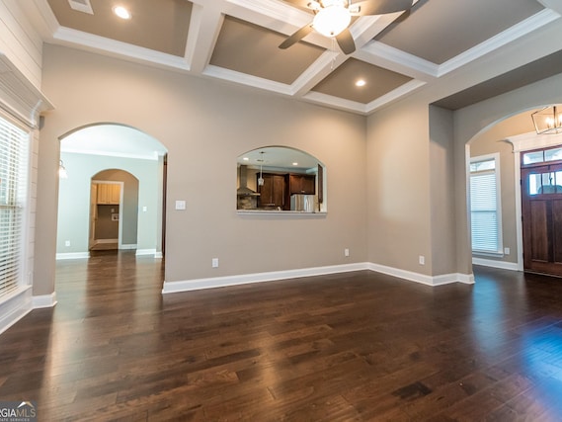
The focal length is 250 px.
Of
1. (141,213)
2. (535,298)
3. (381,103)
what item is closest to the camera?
(535,298)

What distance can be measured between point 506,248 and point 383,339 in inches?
181

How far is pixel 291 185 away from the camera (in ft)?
30.3

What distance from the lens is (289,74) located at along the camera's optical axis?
12.1ft

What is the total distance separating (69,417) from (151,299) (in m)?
1.91

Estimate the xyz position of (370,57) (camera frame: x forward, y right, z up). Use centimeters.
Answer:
(306, 111, 187)

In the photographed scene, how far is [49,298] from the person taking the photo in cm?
296

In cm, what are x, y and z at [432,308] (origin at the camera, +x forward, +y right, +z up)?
(276, 168, -109)

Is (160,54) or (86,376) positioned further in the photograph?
(160,54)

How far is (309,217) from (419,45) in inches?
110

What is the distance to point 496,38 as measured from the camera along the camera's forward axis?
279cm

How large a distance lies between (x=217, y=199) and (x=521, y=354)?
3.54 meters

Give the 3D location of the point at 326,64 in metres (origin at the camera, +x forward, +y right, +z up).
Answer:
(3.22, 0.59, 1.86)

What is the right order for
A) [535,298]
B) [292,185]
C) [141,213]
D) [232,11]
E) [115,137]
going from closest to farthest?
[232,11], [535,298], [115,137], [141,213], [292,185]

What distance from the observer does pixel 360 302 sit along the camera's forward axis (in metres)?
2.98

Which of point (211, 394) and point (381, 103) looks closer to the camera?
point (211, 394)

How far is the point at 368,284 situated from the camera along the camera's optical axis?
3.78m

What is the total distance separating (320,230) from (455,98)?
2.84m

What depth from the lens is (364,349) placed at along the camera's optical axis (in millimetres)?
1942

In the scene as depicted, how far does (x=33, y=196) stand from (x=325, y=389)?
11.3 feet

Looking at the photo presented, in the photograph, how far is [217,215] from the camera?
374cm

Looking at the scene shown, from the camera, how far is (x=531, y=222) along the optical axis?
452 cm
